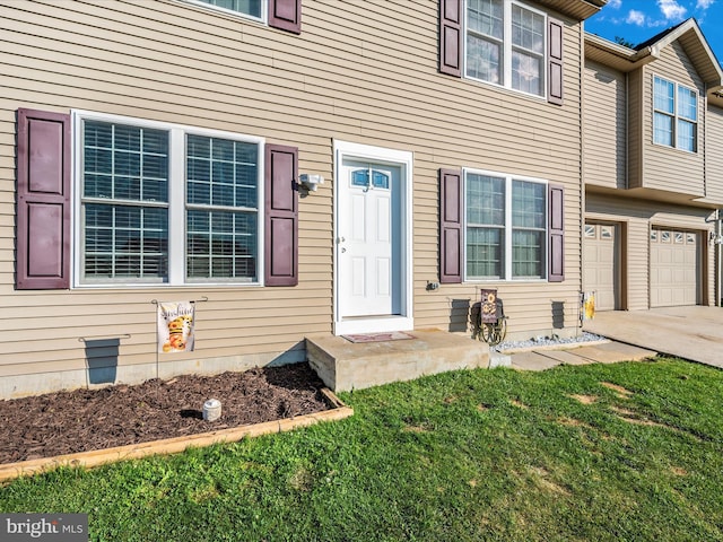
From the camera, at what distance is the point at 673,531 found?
5.95 feet

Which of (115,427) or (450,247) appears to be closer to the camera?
(115,427)

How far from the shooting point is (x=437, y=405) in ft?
10.1

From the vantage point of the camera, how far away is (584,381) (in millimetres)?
3836

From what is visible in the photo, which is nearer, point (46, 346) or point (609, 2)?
point (46, 346)

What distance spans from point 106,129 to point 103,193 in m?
0.58

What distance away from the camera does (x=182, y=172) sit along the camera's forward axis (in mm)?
3590

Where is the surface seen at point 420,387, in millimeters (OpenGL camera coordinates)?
(536, -1057, -3406)

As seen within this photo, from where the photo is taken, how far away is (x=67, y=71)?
3.22 m

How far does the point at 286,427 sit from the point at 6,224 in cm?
278

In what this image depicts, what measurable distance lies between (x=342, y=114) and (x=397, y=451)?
356 centimetres

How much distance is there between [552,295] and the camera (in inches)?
230

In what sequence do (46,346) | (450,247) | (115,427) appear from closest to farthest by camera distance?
(115,427) → (46,346) → (450,247)

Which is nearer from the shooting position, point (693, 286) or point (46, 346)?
point (46, 346)

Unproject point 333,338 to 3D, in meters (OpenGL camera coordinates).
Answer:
(-0.30, -0.73, -4.12)

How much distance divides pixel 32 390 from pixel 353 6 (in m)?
5.02

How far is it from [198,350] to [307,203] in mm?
1871

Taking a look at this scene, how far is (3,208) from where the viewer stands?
119 inches

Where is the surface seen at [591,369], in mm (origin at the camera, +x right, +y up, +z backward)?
(2576, -1107, -4223)

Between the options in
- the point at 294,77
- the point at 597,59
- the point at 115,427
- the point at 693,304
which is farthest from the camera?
the point at 693,304

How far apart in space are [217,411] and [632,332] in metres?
6.45

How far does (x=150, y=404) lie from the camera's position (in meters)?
3.04

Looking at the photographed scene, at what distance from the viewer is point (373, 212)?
4617 mm
